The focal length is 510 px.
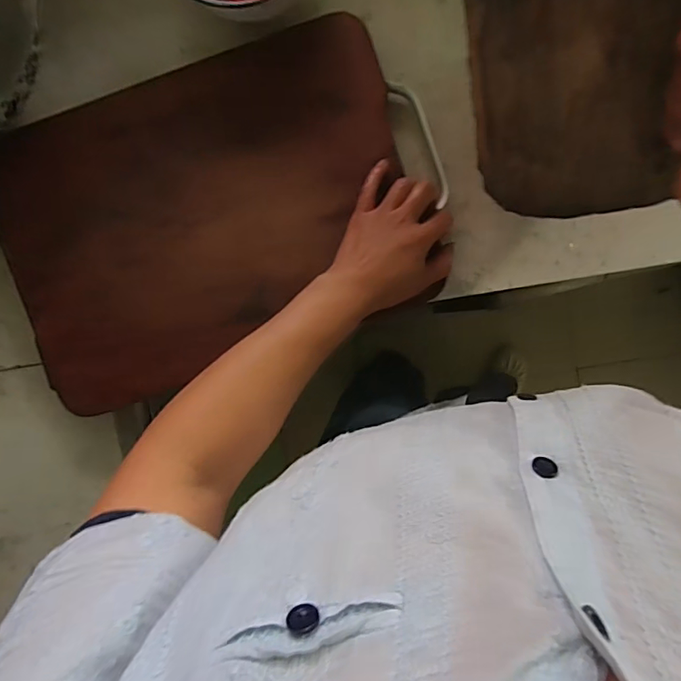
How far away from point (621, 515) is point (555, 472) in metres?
0.032

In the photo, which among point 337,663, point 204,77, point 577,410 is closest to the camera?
point 337,663

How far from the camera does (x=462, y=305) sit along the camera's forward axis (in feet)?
4.043

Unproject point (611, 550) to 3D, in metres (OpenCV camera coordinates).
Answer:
(0.097, 0.075, 0.174)

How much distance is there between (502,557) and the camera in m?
0.170

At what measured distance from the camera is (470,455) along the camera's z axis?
0.229m

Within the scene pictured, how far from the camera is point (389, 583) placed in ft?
0.564

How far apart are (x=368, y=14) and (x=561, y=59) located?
0.277 metres

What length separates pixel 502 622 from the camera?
0.490 ft

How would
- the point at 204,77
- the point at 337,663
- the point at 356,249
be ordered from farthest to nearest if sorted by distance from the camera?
the point at 204,77
the point at 356,249
the point at 337,663

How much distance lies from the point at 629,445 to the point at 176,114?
0.468 metres

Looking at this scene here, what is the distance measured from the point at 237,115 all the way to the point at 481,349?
93.8 cm

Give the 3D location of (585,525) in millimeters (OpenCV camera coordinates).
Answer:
(92, 70, 183)

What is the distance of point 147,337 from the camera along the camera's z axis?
0.521 m

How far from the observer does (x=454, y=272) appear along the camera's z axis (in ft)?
1.619

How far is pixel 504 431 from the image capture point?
9.77 inches

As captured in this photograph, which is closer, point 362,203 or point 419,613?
point 419,613

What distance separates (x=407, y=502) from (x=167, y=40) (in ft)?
1.690

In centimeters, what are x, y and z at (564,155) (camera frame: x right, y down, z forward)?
(14.3, -11.7, 31.4)

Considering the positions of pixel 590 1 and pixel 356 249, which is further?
pixel 356 249

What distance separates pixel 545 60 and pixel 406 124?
0.218m

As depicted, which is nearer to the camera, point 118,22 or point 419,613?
point 419,613

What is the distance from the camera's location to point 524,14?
284mm
